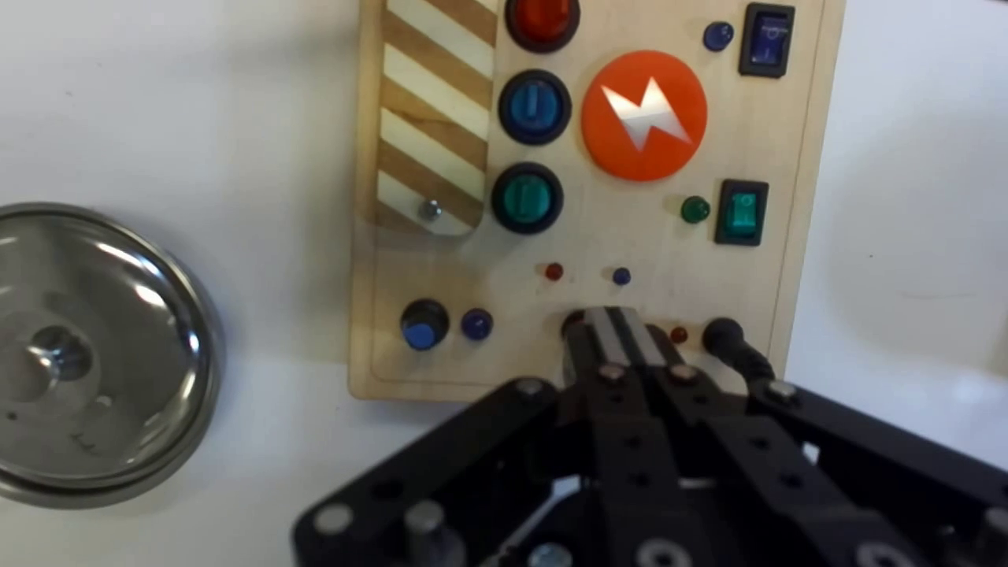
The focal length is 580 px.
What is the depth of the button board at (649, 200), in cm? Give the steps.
Real size ≈ 14.8 cm
Endpoints: (354, 200), (812, 200)
Apparent size = 812 - 354 = 458 px
Distance from the camera = focal length × real size / apparent size = 580 × 14.8 / 458 = 18.7 cm
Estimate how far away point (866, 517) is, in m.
0.080
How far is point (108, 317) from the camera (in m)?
0.178
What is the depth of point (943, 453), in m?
0.104
